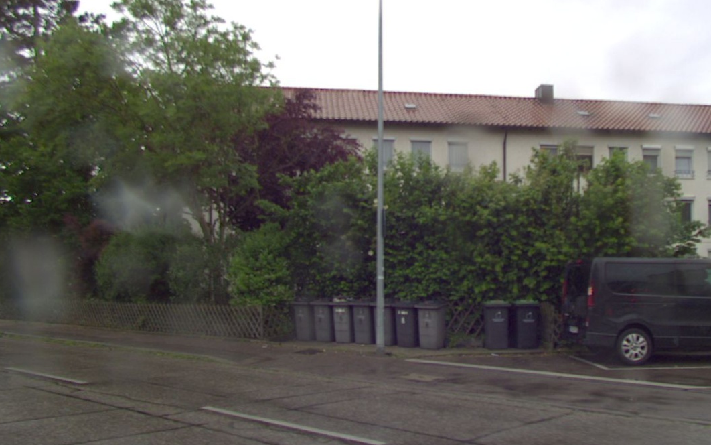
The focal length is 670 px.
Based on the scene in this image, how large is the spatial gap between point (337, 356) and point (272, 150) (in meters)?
11.6

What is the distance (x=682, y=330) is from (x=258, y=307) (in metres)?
9.58

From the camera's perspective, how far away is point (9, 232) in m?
25.3

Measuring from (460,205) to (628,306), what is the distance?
4.68 metres

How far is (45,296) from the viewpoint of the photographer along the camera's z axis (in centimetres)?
2510

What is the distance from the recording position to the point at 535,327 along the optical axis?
14.1m

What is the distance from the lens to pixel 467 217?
49.6 feet

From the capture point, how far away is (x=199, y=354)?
14332mm

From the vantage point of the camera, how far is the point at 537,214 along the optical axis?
1494 cm

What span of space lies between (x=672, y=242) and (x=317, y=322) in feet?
27.5

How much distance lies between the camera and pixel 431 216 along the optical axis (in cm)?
1513

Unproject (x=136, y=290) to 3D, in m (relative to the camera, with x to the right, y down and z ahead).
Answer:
(-6.55, 2.01, 20.70)

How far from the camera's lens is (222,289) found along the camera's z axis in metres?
18.2

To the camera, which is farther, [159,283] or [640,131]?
[640,131]

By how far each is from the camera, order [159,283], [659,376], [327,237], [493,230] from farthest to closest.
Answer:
1. [159,283]
2. [327,237]
3. [493,230]
4. [659,376]

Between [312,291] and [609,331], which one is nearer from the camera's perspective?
[609,331]

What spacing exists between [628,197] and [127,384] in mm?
14767

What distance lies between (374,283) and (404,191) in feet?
7.81

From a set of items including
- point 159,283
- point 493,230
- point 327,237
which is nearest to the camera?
point 493,230

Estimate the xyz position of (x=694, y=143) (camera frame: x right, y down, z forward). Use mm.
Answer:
(18215, -4148, 34739)

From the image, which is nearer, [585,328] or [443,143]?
[585,328]

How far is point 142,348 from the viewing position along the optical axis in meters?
16.3

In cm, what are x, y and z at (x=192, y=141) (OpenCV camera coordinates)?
(-430, -207, 1835)
